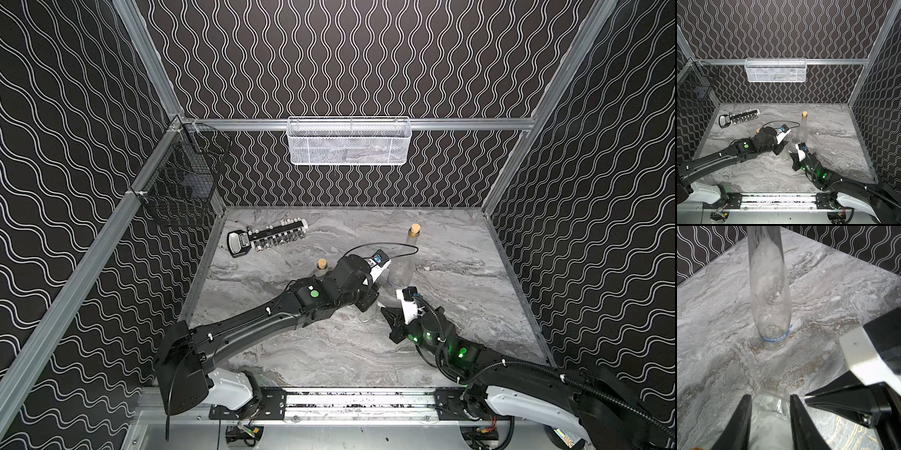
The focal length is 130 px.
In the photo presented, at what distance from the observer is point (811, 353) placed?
1.115 ft

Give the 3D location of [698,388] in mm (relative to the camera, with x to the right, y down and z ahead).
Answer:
(-222, 117, 286)

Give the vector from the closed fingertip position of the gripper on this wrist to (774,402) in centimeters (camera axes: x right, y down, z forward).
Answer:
(-2.2, 9.1, 19.5)

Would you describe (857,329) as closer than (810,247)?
Yes

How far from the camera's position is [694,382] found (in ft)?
0.95

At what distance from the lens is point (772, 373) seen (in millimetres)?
313

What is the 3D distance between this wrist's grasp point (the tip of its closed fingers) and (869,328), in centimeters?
8.7

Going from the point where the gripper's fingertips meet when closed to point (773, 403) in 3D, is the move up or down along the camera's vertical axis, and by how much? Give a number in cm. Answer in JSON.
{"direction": "down", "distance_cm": 9.3}

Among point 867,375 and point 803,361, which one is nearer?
point 867,375

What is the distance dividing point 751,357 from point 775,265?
0.24 metres

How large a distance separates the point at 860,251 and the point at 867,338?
57.5 centimetres

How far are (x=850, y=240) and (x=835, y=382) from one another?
56.2 cm

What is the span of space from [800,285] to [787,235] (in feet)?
0.93

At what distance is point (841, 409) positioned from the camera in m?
0.18

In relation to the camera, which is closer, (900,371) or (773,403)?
(900,371)

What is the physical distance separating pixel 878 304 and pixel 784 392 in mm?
364

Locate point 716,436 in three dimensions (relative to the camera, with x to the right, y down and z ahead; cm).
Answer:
(-15.6, 19.5, 25.6)

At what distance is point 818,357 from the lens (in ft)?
1.10

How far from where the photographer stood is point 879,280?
44.5cm

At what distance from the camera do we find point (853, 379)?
0.16 m

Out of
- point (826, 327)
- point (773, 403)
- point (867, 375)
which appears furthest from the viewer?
point (826, 327)

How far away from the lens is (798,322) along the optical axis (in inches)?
14.63

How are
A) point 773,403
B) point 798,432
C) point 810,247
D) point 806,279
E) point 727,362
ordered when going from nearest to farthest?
1. point 798,432
2. point 773,403
3. point 727,362
4. point 806,279
5. point 810,247

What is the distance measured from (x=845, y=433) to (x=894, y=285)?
17.06 inches

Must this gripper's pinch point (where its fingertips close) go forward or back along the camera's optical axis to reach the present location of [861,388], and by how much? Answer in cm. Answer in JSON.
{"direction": "forward", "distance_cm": 4.9}

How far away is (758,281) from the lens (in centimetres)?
15.1

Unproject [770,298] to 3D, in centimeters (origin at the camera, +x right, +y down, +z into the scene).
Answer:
(-2.7, -5.3, 17.3)
